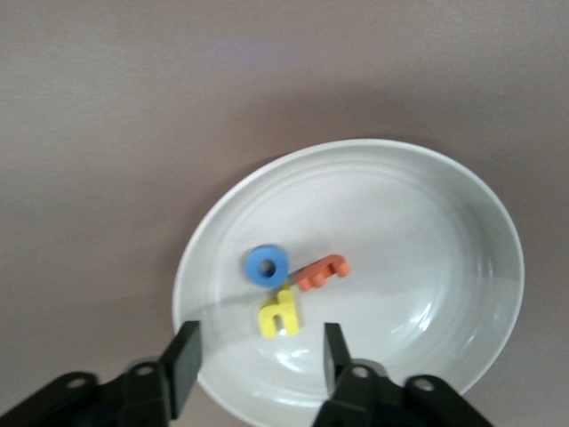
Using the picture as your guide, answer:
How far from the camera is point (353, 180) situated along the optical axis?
185 mm

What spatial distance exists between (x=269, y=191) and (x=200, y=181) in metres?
0.040

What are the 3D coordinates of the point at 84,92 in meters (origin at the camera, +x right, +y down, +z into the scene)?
(-0.102, -0.061, 0.172)

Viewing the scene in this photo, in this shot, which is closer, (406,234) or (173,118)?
(173,118)

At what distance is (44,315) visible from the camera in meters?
0.213

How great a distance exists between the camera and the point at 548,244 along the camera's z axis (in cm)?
21.5

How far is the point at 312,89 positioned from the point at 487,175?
4.47 inches

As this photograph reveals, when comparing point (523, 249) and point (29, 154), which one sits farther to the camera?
point (523, 249)

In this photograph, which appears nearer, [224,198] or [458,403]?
[458,403]

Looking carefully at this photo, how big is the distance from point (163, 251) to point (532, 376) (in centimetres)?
27.6

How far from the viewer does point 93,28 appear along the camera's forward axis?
0.533ft

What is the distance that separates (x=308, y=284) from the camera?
0.200 m

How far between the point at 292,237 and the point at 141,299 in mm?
102

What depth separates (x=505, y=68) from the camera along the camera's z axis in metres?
0.179

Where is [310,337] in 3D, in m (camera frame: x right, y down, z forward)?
(0.016, 0.079, 0.223)

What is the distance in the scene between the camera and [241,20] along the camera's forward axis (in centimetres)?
16.5

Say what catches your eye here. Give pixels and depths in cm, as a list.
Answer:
- beige plate [427, 231]: 20.1 cm

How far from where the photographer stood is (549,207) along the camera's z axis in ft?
0.680
